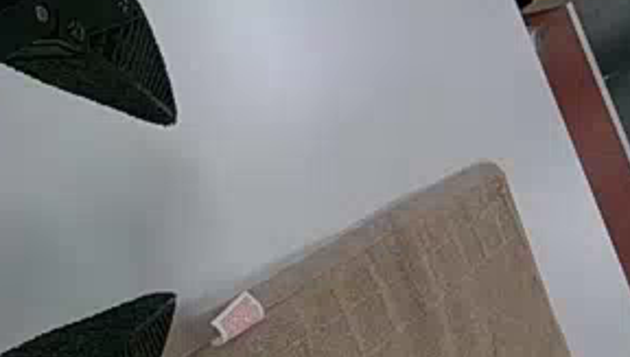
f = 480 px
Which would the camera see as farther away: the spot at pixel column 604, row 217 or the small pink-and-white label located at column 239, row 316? the spot at pixel column 604, row 217
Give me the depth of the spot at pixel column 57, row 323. roughly 21.5 cm
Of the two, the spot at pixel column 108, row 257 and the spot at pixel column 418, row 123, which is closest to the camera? the spot at pixel column 108, row 257
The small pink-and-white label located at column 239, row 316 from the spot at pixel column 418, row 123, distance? roughly 22.1 cm
